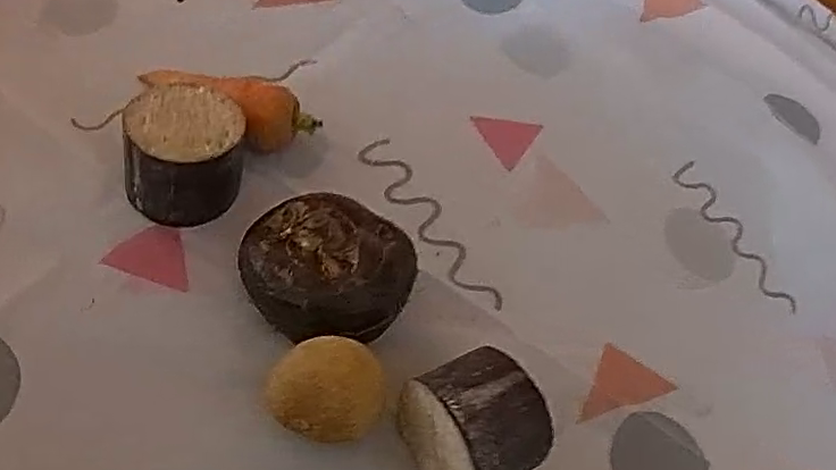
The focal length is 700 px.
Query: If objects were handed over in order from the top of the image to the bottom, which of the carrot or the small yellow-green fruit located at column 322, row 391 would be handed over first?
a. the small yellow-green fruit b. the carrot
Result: b.
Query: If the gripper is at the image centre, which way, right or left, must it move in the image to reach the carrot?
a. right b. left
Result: b.
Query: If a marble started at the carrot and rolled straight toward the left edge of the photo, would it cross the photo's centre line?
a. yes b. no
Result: b.
